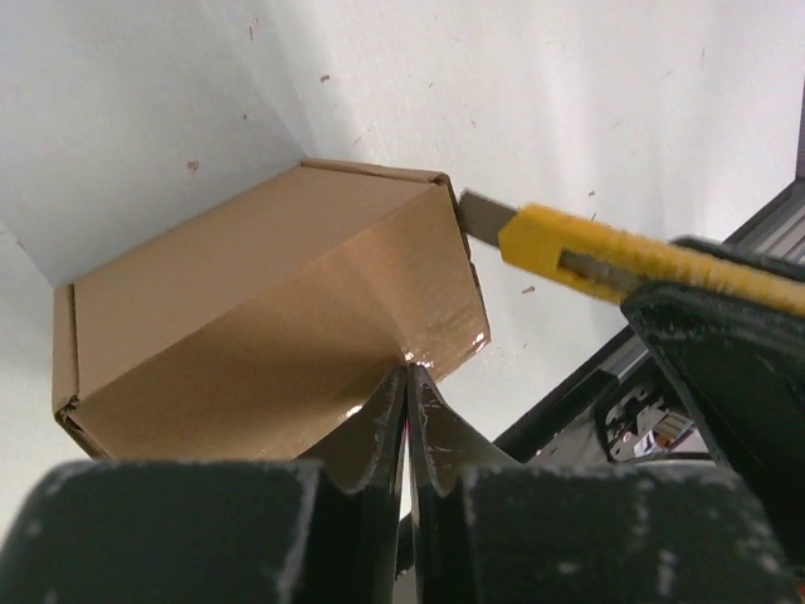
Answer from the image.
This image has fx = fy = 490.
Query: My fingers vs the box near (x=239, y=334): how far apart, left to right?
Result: The left/right displacement of the box relative to the tool tip is 3.9 centimeters to the left.
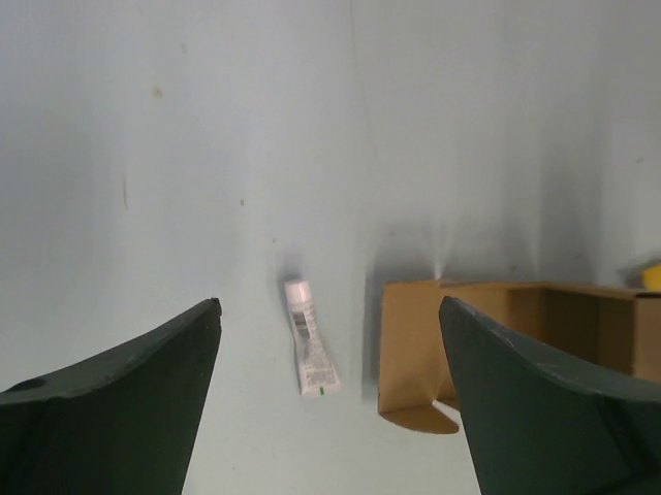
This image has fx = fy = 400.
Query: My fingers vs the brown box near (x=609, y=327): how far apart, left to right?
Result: The left/right displacement of the brown box relative to the tool tip is 21.2 centimeters to the right.
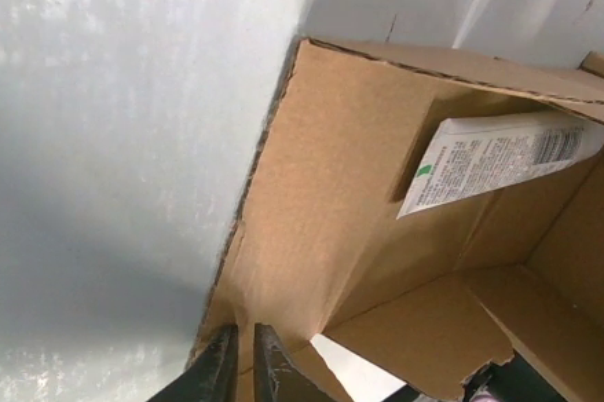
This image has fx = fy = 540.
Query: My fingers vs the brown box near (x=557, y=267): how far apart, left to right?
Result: The left/right displacement of the brown box relative to the tool tip is 14.5 centimeters to the right.
